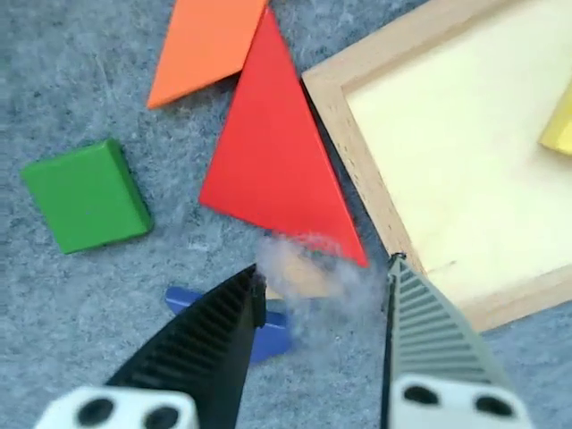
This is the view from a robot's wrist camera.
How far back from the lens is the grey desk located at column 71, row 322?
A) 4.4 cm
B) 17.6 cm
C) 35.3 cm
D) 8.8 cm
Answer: B) 17.6 cm
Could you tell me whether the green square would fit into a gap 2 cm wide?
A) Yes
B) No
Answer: B) No
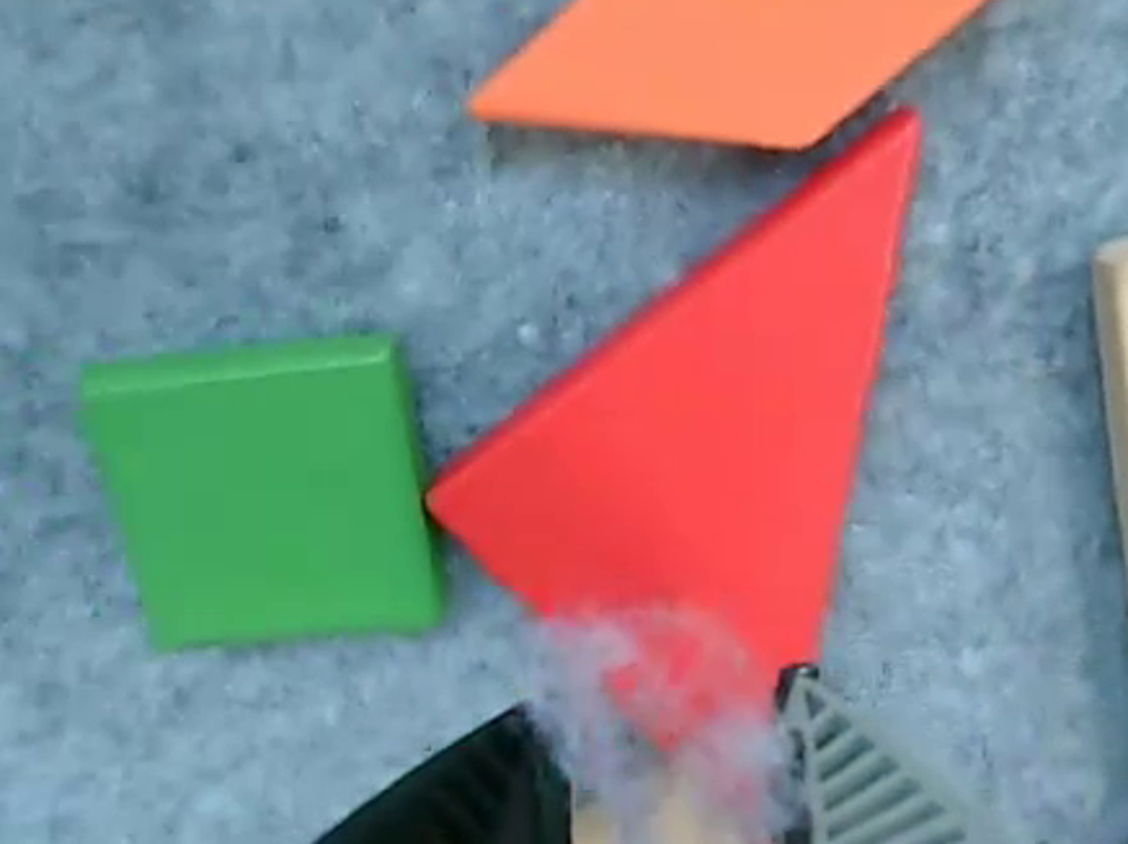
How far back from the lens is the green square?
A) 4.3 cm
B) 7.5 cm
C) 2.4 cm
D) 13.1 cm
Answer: D) 13.1 cm
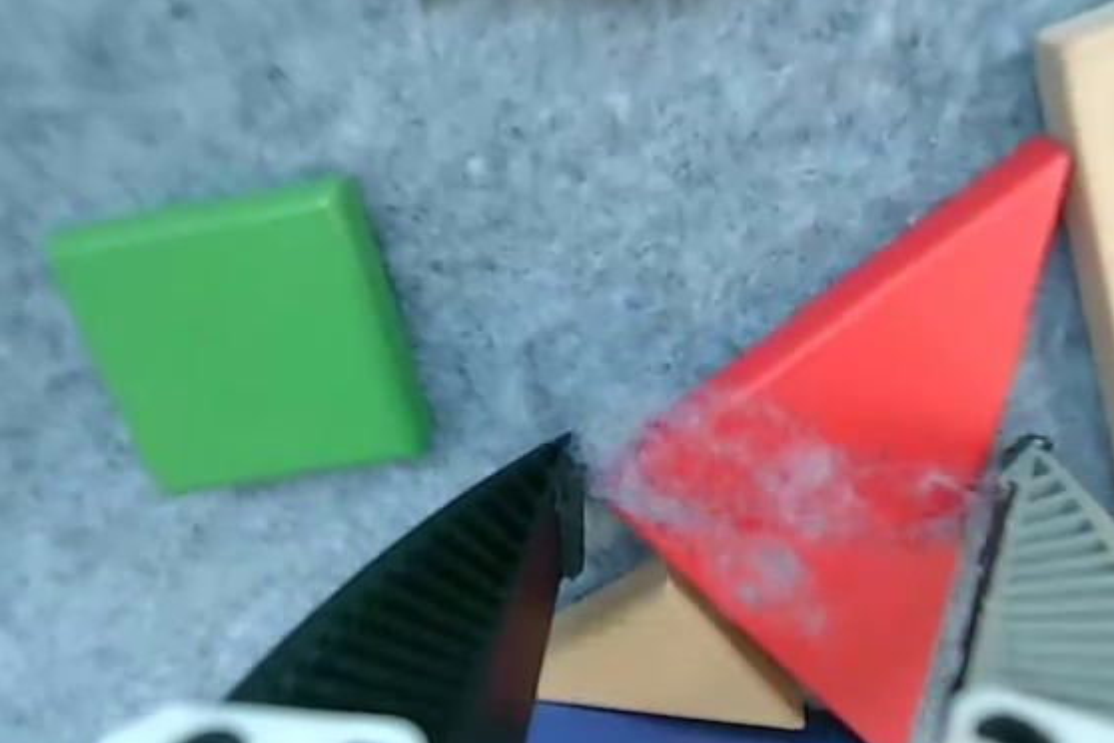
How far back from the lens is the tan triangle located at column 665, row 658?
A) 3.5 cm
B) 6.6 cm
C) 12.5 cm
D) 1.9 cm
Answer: C) 12.5 cm
